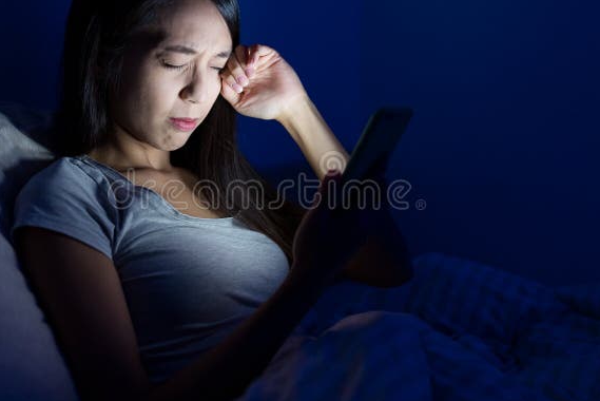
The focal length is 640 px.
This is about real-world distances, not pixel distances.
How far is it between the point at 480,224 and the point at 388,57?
23.5 inches

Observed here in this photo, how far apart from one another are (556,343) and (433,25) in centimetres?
116

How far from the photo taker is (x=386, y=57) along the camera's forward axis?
204 cm

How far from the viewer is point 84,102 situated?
1020mm

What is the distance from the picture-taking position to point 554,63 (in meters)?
1.71

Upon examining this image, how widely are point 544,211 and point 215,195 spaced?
3.32 feet

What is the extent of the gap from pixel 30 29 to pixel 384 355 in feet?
3.01

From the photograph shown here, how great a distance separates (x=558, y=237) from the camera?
5.76ft

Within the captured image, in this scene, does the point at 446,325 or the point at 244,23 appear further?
the point at 244,23

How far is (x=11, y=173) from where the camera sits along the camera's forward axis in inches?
34.9

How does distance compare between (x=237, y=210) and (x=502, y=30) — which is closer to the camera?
(x=237, y=210)

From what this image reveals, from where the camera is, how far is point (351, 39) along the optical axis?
2.07m

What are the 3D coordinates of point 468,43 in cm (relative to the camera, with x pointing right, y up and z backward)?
(49, 46, -186)

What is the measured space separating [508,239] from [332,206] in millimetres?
1186

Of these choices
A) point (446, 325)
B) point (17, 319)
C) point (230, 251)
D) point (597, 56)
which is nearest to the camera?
point (17, 319)

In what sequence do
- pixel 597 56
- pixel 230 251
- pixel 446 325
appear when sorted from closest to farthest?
1. pixel 230 251
2. pixel 446 325
3. pixel 597 56

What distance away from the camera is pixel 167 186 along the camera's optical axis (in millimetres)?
1084

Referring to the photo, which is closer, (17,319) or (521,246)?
(17,319)

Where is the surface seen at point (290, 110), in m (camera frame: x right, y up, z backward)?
(-0.02, 0.19, -1.35)

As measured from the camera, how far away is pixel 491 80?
5.99 ft

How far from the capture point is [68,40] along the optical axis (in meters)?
1.05

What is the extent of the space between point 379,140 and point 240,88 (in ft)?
1.69

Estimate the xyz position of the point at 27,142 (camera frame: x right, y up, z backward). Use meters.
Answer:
(-0.42, 0.09, -0.95)
